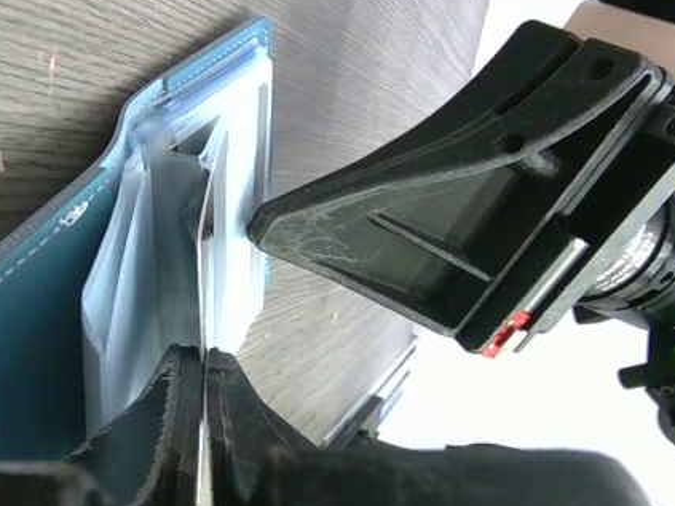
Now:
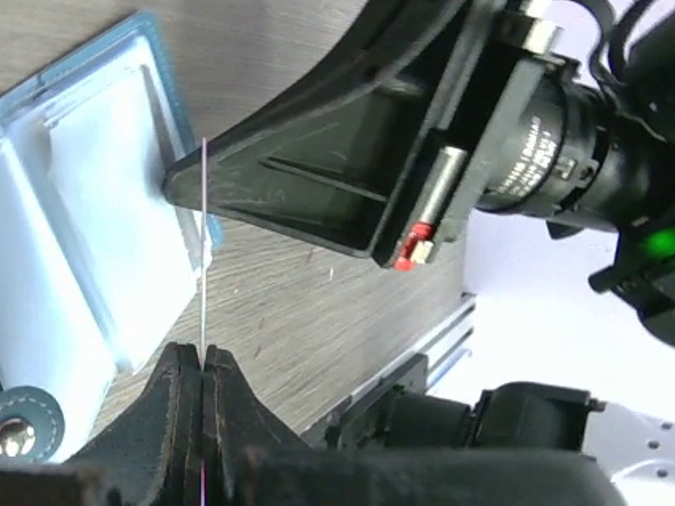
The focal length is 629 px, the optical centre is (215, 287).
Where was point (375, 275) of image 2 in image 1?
[363, 318]
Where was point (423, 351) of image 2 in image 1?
[377, 394]
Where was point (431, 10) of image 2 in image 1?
[595, 82]
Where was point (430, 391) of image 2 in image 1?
[375, 432]
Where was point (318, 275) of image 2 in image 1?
[326, 318]
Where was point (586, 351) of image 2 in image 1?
[516, 405]
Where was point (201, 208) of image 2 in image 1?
[292, 255]
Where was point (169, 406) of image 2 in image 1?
on the gripper
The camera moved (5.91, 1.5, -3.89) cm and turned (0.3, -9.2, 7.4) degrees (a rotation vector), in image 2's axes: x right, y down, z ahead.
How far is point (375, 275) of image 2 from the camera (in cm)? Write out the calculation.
Same point in image 1: (363, 318)
Lens distortion: small
Without the rotation = (363, 318) rotated by (-0.3, 9.2, -7.4) degrees = (478, 296)
Shift in x = 478 - 375 = 103 px
Pixels from centre = 478 - 215 = 263 px
Depth = (focal length * move right - pixels from centre * move ahead) / shift = (629 * 5.91 - 263 * (-3.89)) / 103 = (3717.39 - (-1023.07)) / 103 = 4740.46 / 103 = 46.0 cm
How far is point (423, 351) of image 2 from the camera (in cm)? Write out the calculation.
Same point in image 1: (377, 394)
Lens distortion: small
Without the rotation = (377, 394) rotated by (-0.3, 9.2, -7.4) degrees = (504, 374)
Shift in x = 504 - 423 = 81 px
Pixels from centre = 504 - 215 = 289 px
Depth = (focal length * move right - pixels from centre * move ahead) / shift = (629 * 5.91 - 289 * (-3.89)) / 81 = (3717.39 - (-1124.21)) / 81 = 4841.6 / 81 = 59.8 cm
